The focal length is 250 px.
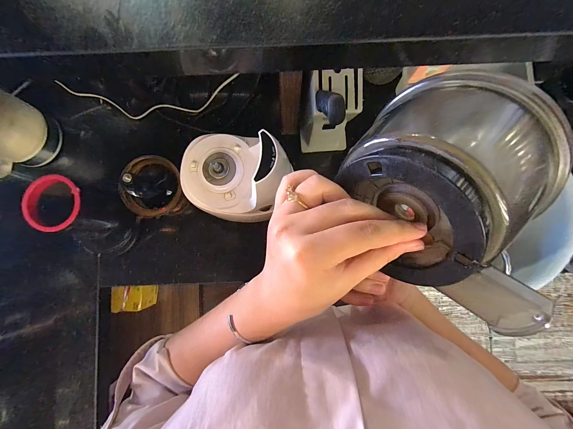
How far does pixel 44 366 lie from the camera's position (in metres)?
0.79

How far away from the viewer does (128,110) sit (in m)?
0.61

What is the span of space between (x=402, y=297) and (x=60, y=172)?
78.4 cm

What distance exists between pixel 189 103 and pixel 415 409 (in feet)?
2.13

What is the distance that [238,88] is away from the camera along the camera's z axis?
1.931 feet

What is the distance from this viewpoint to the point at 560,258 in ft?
1.46

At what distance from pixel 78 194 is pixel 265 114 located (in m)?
0.42

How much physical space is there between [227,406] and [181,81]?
62.0cm

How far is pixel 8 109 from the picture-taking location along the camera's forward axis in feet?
1.67

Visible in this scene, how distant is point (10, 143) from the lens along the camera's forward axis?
53.9cm

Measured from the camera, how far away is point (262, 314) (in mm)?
217

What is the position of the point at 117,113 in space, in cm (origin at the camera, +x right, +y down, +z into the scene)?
(-41.4, -24.7, 61.6)

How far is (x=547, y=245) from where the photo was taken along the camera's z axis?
1.477 ft

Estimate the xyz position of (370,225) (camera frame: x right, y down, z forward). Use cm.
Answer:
(5.4, 0.7, 16.1)

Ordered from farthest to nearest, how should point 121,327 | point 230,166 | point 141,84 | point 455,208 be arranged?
point 121,327, point 141,84, point 230,166, point 455,208

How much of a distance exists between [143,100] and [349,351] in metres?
0.67

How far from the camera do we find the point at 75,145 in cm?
62.0

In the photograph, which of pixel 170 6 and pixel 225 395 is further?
pixel 170 6

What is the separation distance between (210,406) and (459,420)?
0.17m

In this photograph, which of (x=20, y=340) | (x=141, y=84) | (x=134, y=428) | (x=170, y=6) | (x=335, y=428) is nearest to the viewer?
(x=335, y=428)

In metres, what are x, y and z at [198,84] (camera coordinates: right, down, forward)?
(-0.200, -0.296, 0.572)

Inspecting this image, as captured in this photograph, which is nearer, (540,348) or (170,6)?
(170,6)
